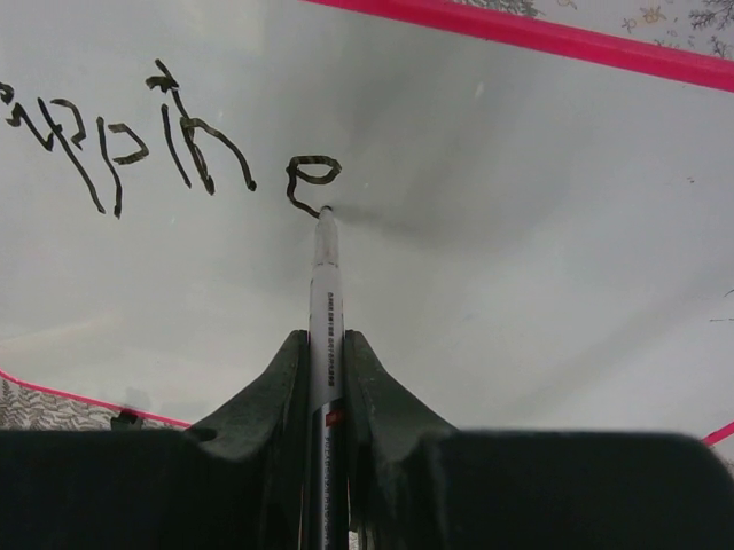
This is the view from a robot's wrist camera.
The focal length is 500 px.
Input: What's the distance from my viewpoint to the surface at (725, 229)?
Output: 159 millimetres.
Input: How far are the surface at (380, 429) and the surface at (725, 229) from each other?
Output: roughly 140 millimetres
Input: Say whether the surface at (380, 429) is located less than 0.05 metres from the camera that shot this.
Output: no
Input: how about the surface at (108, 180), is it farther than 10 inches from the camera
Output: no
